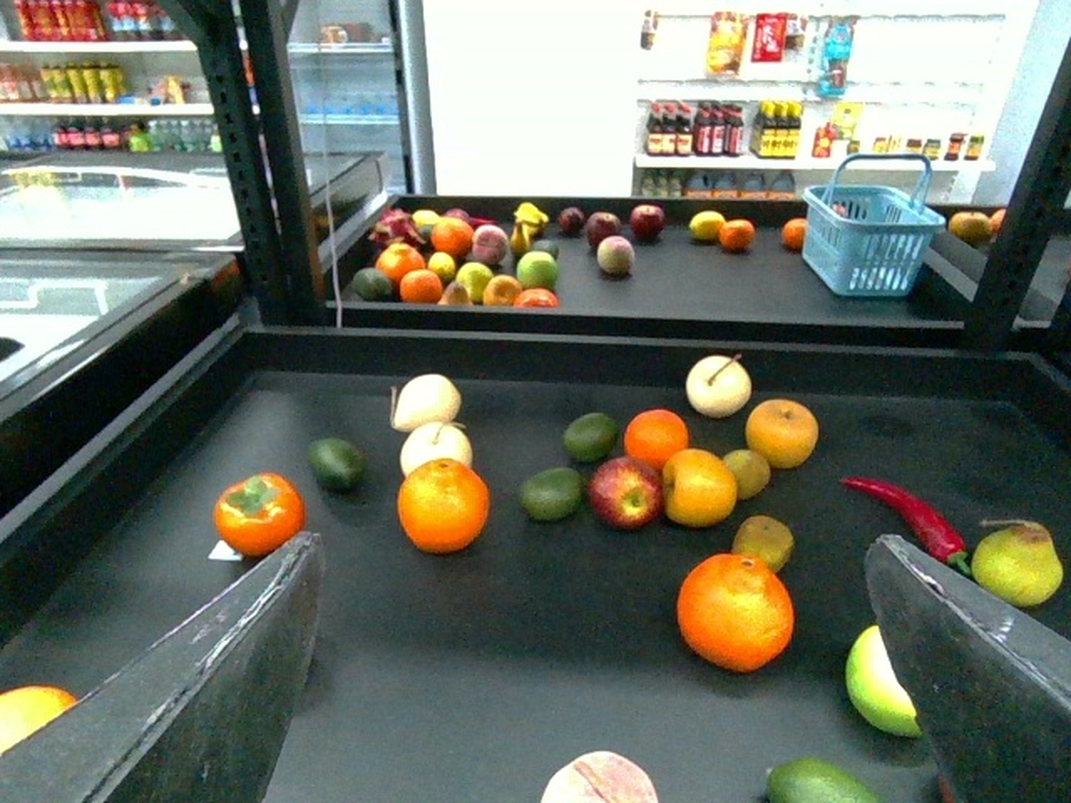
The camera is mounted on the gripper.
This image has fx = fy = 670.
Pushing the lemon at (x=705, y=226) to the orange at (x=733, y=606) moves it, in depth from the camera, closer
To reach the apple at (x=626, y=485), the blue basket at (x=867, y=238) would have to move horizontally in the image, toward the left.
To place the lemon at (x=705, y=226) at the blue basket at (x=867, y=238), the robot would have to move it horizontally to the right in the image.
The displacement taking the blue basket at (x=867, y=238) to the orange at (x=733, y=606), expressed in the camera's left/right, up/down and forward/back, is 506mm to the left, 513mm down and 781mm back.
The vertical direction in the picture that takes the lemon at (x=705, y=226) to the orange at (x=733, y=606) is down.
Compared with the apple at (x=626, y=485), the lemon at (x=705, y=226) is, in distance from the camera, farther.
